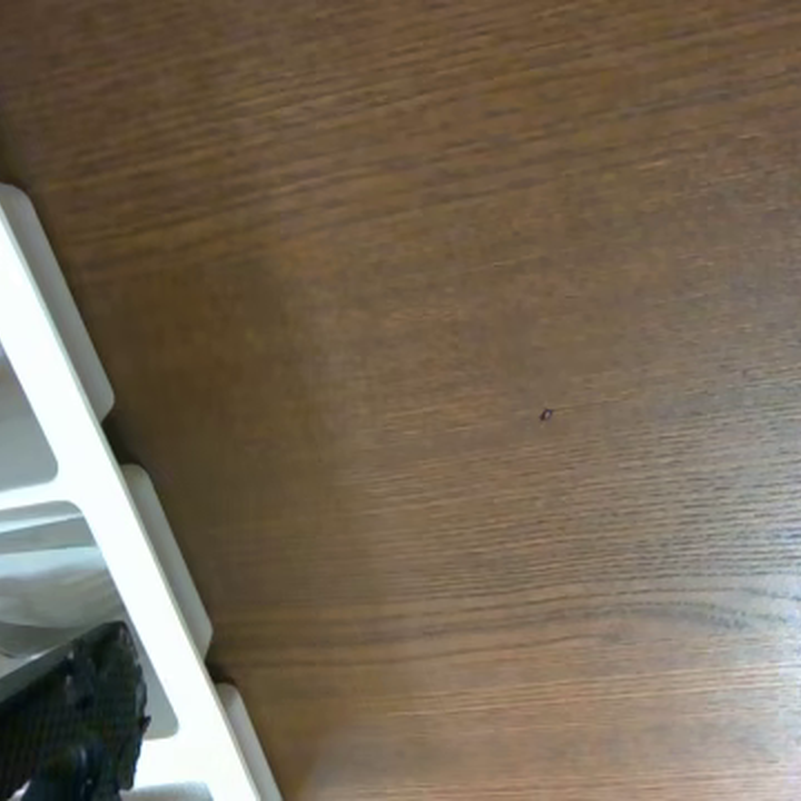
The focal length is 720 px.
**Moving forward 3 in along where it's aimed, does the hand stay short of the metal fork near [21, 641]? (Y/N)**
Y

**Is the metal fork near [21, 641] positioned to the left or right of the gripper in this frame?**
Left

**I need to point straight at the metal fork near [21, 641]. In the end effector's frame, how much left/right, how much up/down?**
Left: 7.7 in; down: 5.7 in

